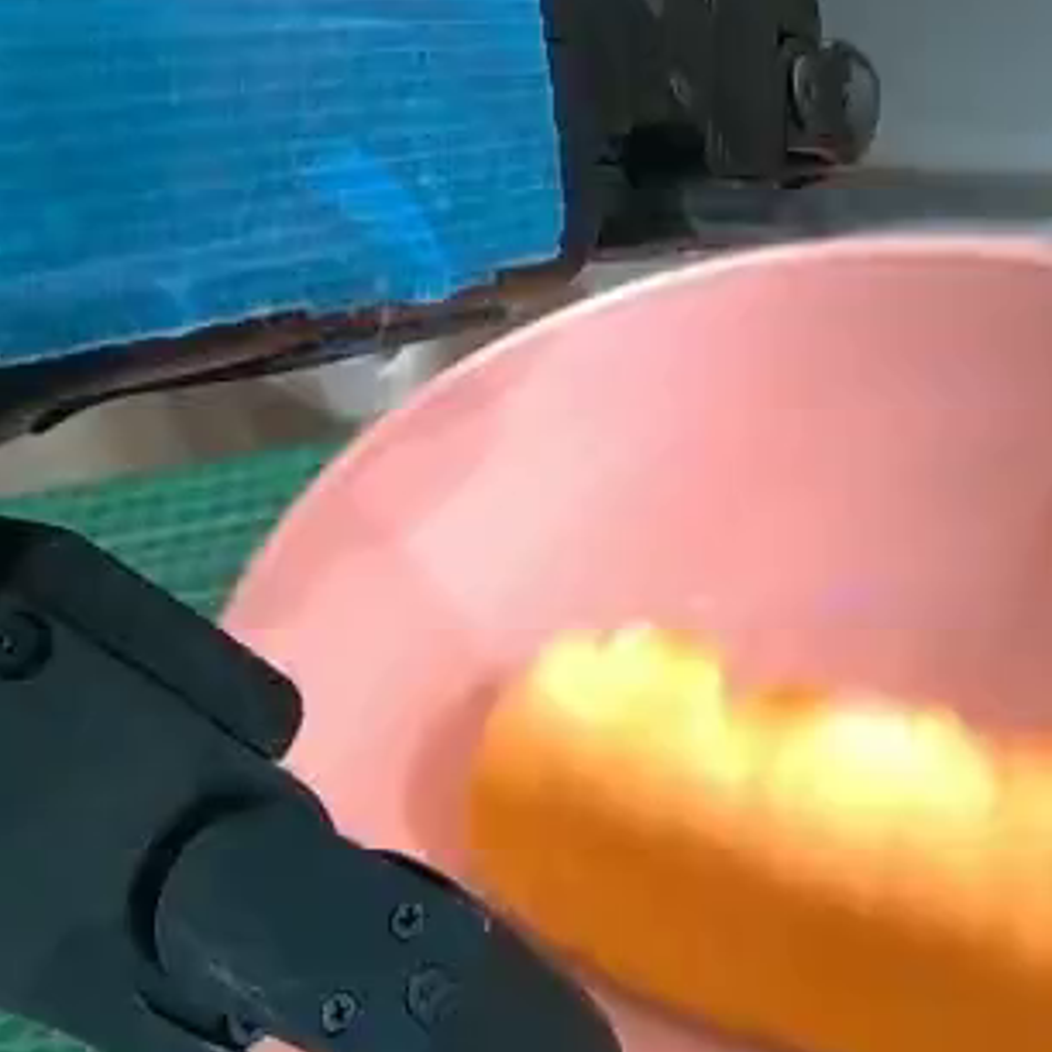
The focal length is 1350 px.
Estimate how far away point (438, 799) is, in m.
0.25
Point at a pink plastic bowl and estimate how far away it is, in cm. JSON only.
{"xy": [1015, 483], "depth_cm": 25.8}
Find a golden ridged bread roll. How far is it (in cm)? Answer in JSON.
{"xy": [871, 888], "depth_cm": 21.3}
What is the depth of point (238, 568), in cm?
37.6
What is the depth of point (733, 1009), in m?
0.22
